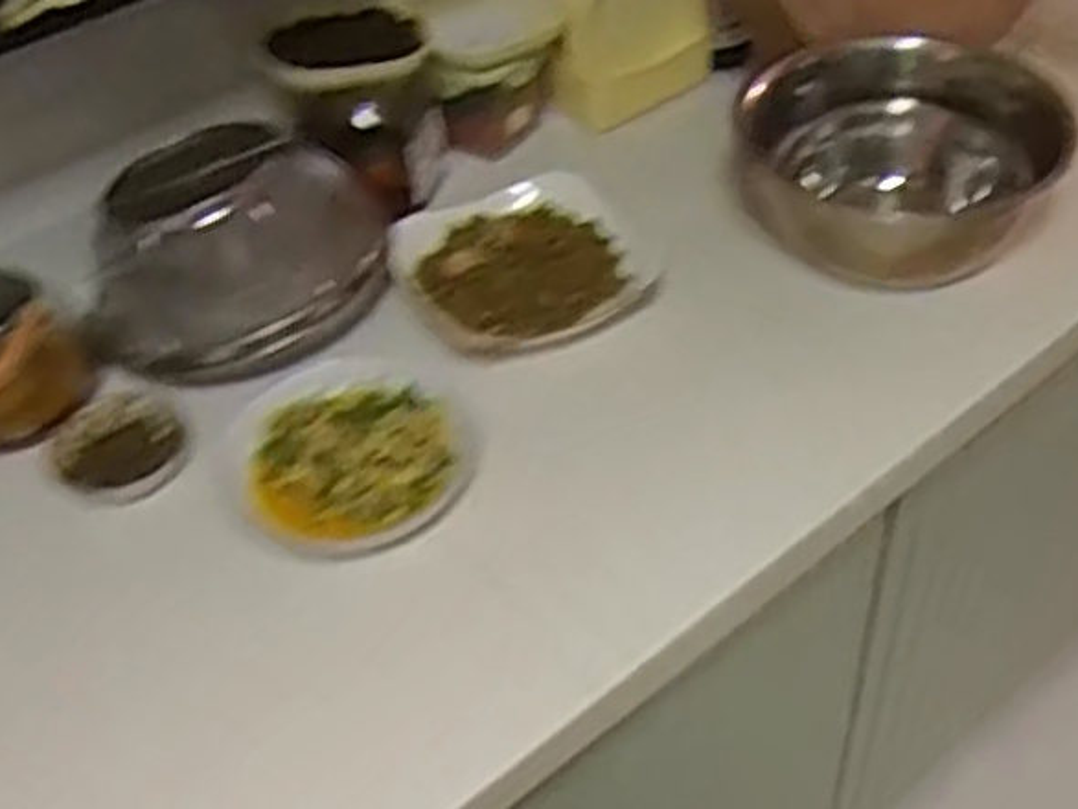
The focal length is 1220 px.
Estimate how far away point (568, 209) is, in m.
0.954
